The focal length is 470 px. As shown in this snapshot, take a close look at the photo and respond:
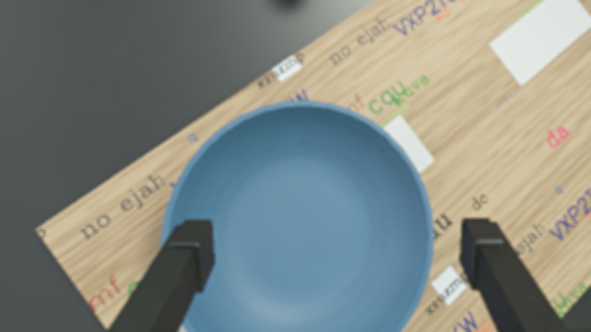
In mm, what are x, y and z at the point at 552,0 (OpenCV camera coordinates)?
(176, -111, 289)

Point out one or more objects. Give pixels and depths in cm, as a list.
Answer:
- bowl [305, 234]: 25.9 cm

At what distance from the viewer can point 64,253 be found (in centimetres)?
25.0

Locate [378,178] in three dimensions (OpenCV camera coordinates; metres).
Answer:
(0.047, 0.006, 0.257)

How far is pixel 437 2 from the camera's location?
0.280m

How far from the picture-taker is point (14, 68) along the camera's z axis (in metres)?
0.253

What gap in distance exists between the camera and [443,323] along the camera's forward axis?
269mm

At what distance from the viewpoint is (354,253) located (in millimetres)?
261

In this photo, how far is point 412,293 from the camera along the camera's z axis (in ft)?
0.795

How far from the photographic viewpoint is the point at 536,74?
0.285 meters

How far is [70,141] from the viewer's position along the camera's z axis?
25.5cm
